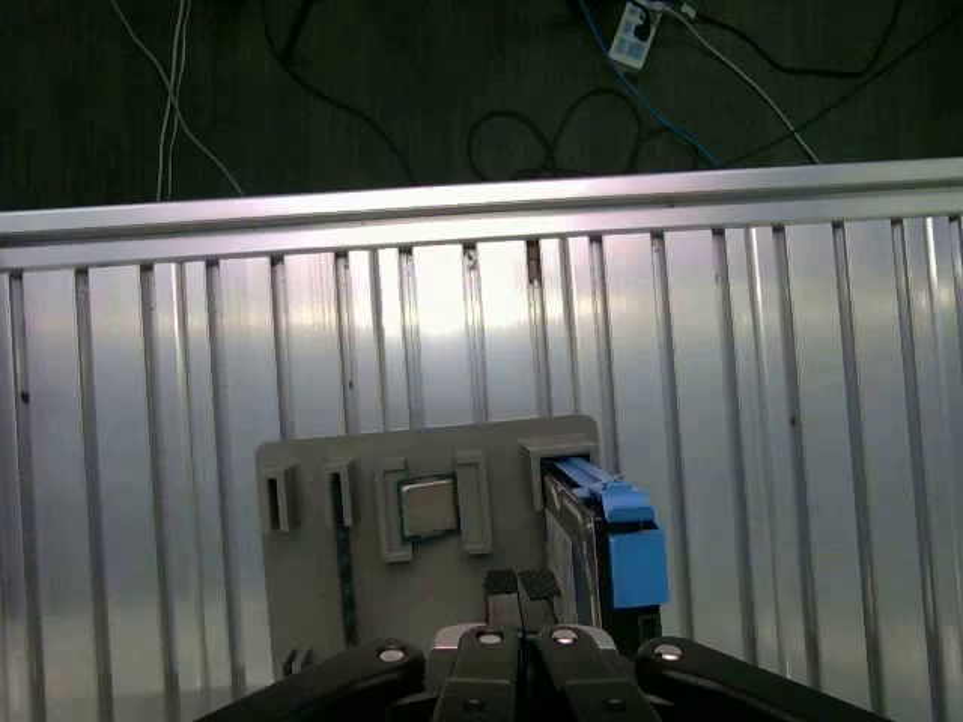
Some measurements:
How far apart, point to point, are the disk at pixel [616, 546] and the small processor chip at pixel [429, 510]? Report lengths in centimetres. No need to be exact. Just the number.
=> 16
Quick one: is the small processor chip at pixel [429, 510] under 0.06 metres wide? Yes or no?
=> yes
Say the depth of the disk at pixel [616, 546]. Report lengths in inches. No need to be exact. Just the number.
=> 8
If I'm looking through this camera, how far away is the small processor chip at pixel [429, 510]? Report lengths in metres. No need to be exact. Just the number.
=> 0.35
